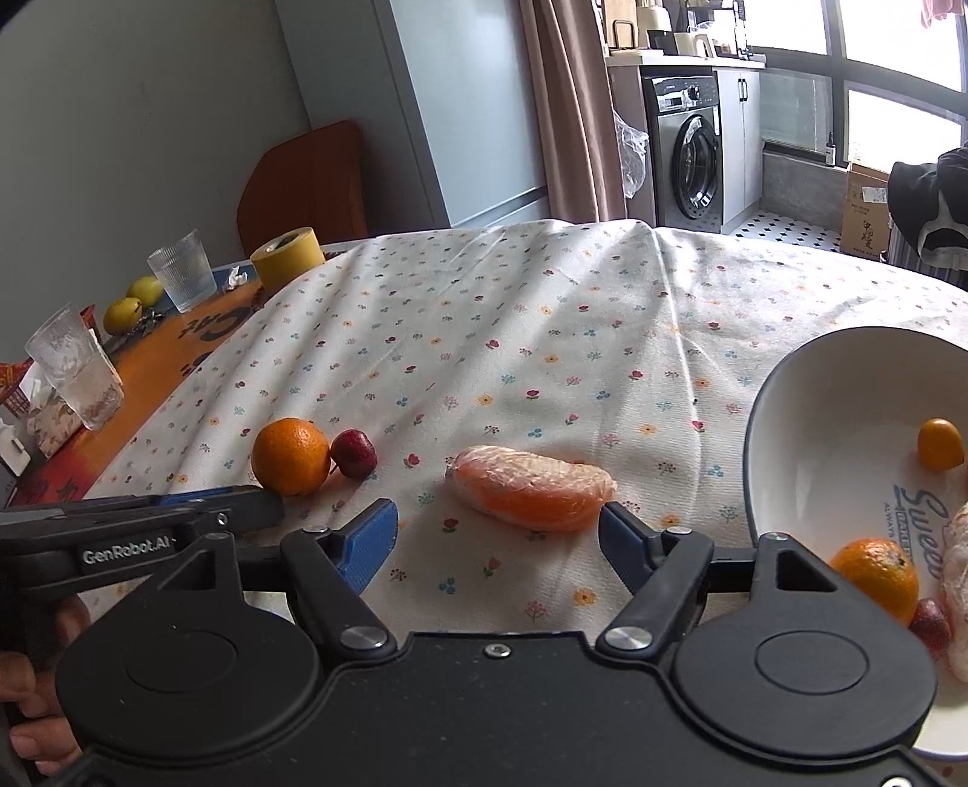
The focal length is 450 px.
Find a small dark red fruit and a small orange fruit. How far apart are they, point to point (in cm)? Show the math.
Small dark red fruit: at (354, 454), depth ≈ 21.3 cm
Small orange fruit: at (290, 452), depth ≈ 19.8 cm
Gap in the image plane ≈ 2.9 cm
Depth gap = 21.3 - 19.8 = 1.5 cm
Total distance = √(gap in the image plane² + depth gap²) = √(2.9² + 1.5²) = 3.3 cm
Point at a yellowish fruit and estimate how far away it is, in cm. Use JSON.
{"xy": [122, 315], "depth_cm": 53.6}
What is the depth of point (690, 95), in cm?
130.2
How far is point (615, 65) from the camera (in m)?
1.121
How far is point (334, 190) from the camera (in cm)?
92.0
